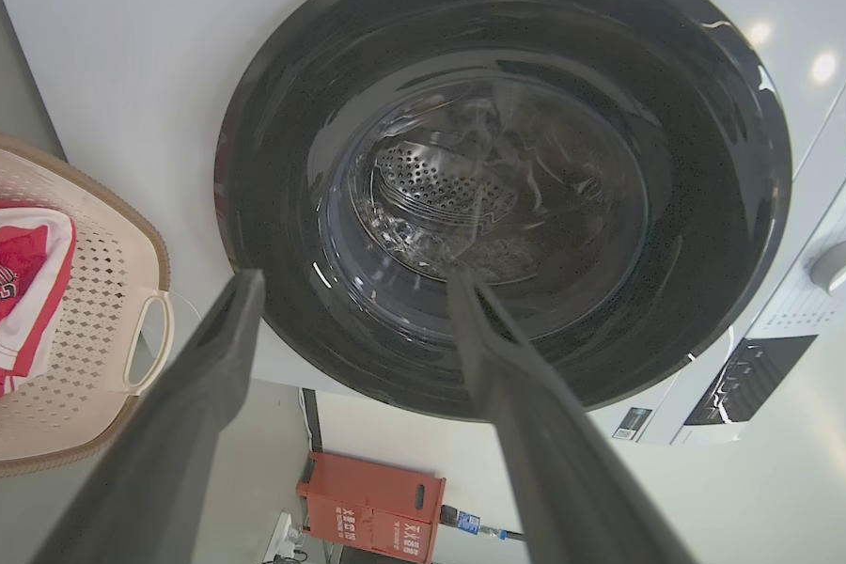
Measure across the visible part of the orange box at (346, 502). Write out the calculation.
True size: about 41.3 cm
Edge pixels: (297, 491), (437, 523)
Apparent size = sqrt((437 - 297)^2 + (523 - 491)^2) = 144 px
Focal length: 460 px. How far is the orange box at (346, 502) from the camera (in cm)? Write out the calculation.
Depth = focal length * true size / apparent size = 460 * 41.3 / 144 = 131.9 cm
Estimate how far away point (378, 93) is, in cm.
39.3
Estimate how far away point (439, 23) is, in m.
0.336
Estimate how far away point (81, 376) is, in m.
0.463
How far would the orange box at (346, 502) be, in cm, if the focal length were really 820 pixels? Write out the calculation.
Depth = focal length * true size / apparent size = 820 * 41.3 / 144 = 235.2 cm
